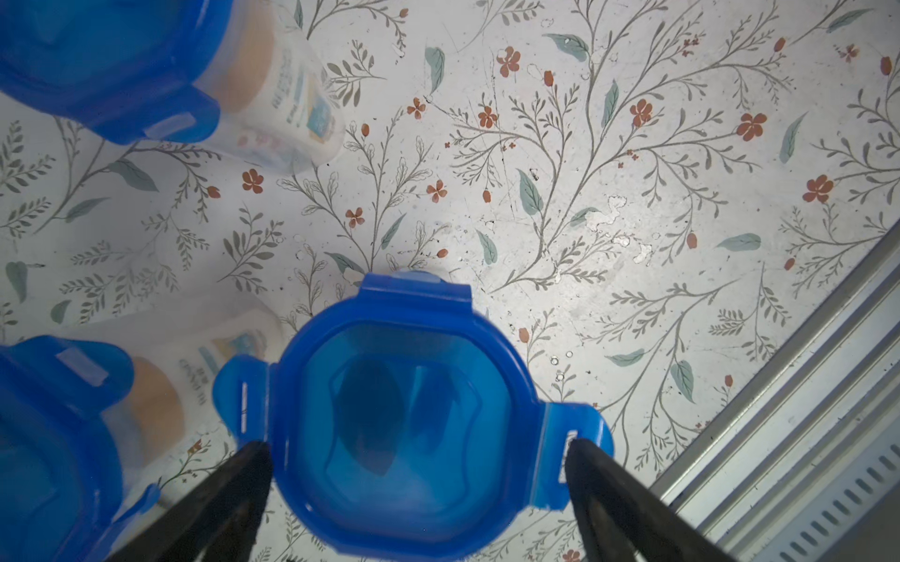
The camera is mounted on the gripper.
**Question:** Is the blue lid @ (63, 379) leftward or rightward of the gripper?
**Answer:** Going by the photo, left.

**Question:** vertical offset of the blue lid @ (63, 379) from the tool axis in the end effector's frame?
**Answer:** 1.1 cm up.

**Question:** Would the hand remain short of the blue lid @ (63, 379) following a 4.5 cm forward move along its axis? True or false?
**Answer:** False.

